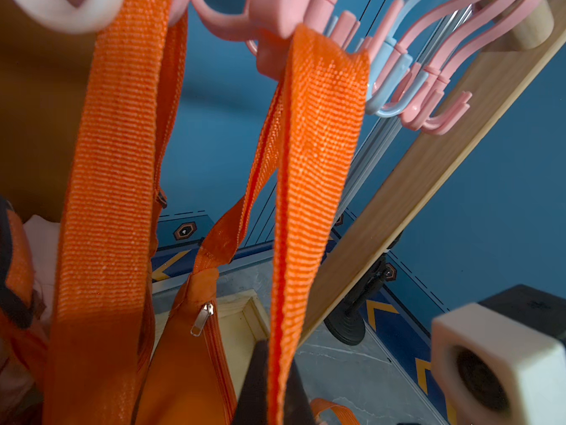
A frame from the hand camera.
How much farther into the scene does the spot at (535,137) lie than the spot at (484,114)?
A: 139 centimeters
B: 48 centimeters
C: 29 centimeters
D: 82 centimeters
C
How much farther into the scene does the spot at (216,207) lie than the spot at (413,112)?
A: 21 centimeters
B: 33 centimeters
B
How much farther into the scene does the spot at (360,361) lie than the spot at (490,309)?
A: 53 centimeters
B: 29 centimeters
A
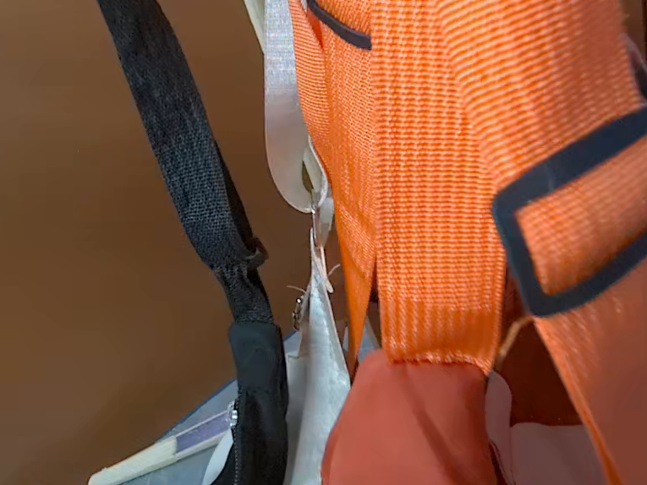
How much farther into the scene does the spot at (129,473) lie than the spot at (633,384)?
A: 23 centimeters
B: 49 centimeters
B
How much farther into the scene does the spot at (38,338) lie than the spot at (355,46)?
A: 41 centimeters
B: 80 centimeters
C: 157 centimeters
D: 21 centimeters
A
